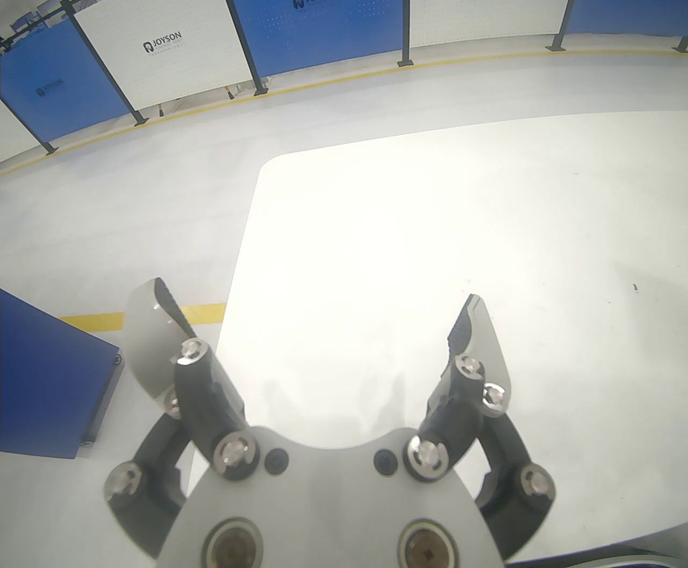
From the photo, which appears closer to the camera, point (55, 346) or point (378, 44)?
point (55, 346)

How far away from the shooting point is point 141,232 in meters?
1.651

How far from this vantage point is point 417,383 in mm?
246

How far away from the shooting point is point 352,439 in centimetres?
22.9

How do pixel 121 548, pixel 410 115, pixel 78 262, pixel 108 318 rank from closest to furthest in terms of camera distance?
pixel 121 548 < pixel 108 318 < pixel 78 262 < pixel 410 115

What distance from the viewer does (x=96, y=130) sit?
3143 mm

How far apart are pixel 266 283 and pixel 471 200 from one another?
1.040 ft

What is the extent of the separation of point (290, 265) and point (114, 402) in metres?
1.154

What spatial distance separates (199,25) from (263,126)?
134.2cm

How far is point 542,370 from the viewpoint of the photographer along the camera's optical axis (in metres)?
0.234

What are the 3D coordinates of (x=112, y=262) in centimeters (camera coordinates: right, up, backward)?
(-137.0, 12.9, -153.0)

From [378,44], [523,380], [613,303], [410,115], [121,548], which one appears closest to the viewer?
[523,380]

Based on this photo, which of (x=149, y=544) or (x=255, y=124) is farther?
(x=255, y=124)

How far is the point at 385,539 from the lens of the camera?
50 mm

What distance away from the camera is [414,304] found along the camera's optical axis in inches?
11.57

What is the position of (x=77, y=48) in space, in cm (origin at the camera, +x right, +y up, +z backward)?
(-278.2, 254.1, -238.2)

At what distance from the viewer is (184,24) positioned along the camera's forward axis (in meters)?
2.300

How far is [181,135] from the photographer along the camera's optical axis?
246.5 cm

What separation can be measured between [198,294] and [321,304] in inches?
45.74

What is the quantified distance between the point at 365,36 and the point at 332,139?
1465mm

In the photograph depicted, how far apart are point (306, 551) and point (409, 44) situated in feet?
11.255

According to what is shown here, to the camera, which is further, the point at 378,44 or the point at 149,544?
the point at 378,44

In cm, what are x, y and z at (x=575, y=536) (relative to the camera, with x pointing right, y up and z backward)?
(18.0, -18.8, -16.4)
